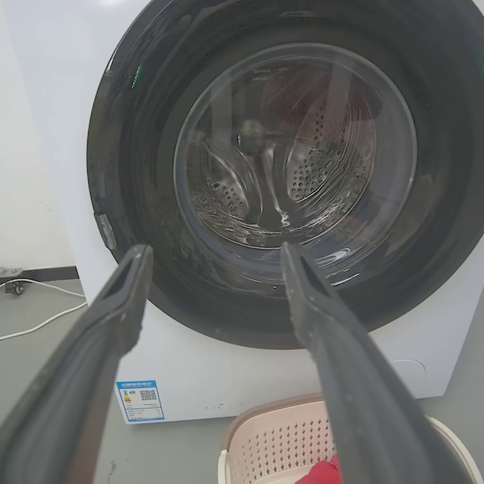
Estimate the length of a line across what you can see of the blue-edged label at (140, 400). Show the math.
Physical span ≈ 7.0 cm
Edge pixels: (122, 404), (159, 396)
Span in pixels = sqrt((159 - 122)^2 + (404 - 396)^2) = 38 px
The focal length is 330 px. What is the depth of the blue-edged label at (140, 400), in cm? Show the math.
Depth = focal length * physical span / span in pixels = 330 * 7.0 / 38 = 60.8 cm
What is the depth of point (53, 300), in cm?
106.9
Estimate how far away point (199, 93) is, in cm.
37.7
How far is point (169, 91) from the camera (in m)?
0.36
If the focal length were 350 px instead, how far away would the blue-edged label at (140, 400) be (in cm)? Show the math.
Depth = focal length * physical span / span in pixels = 350 * 7.0 / 38 = 64.5 cm
